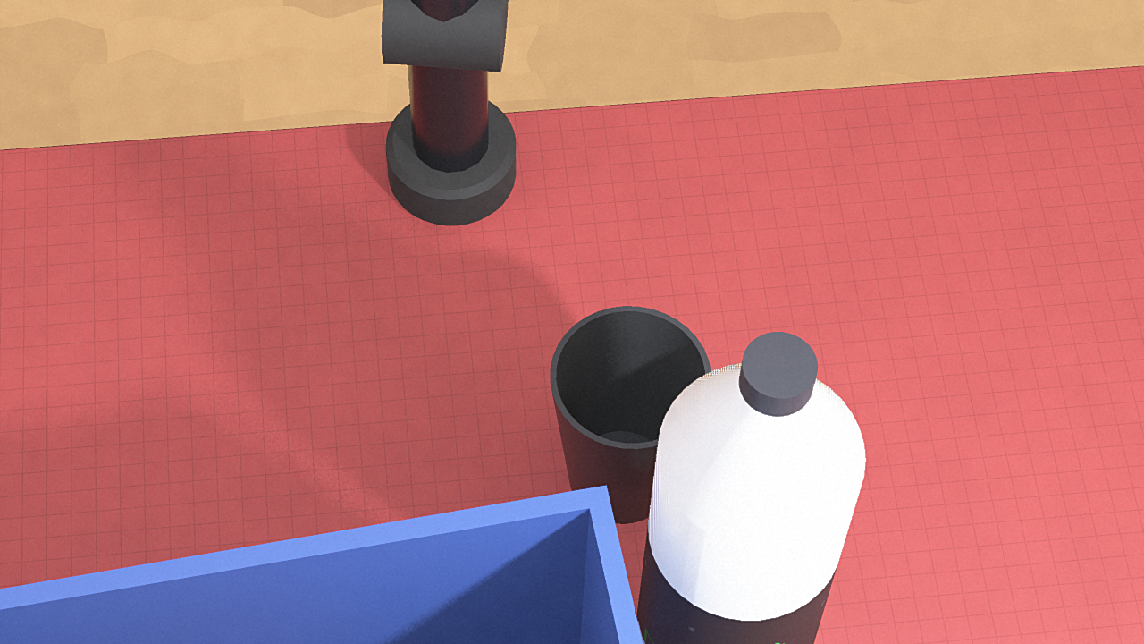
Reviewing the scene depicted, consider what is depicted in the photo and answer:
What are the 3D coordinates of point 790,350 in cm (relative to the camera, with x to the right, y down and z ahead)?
(8.6, 1.1, 94.2)

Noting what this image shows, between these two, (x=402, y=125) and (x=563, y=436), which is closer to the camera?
(x=563, y=436)

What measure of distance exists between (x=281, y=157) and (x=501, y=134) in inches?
5.13

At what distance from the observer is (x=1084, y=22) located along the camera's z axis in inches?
93.96

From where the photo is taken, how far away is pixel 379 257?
4.334 ft

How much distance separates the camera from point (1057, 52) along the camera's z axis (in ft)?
7.769

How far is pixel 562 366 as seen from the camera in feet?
3.860

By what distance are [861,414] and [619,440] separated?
0.432 feet

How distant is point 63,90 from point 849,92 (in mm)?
1145

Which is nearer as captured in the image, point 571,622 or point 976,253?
point 571,622

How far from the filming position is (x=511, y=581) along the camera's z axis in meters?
1.058

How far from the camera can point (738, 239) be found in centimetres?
133.2

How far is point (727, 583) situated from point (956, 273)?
1.195ft

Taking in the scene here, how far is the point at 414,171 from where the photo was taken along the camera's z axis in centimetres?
130.8

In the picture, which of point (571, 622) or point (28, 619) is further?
point (571, 622)

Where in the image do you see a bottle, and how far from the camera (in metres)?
[750, 502], 0.974 metres

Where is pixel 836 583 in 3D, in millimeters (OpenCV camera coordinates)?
(137, 135, 1231)

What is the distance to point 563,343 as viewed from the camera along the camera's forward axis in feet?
3.835
